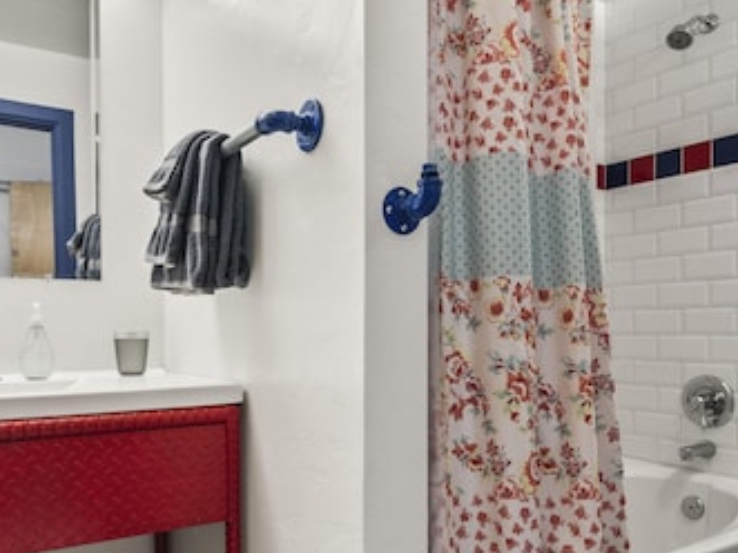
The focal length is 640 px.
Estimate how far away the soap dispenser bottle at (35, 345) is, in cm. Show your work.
Edges: (36, 301), (36, 380)
Actual size ≈ 18.0 cm
Size in pixels = 380 - 301 = 79 px
Distance from the camera = focal length · actual size / size in pixels = 640 · 18.0 / 79 = 145.8 cm
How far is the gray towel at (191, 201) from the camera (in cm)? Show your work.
Edges: (195, 131), (200, 293)
Actual size ≈ 32.4 cm
Size in pixels = √((200 - 195)² + (293 - 131)²) = 162 px
Distance from the camera = focal length · actual size / size in pixels = 640 · 32.4 / 162 = 128.0 cm
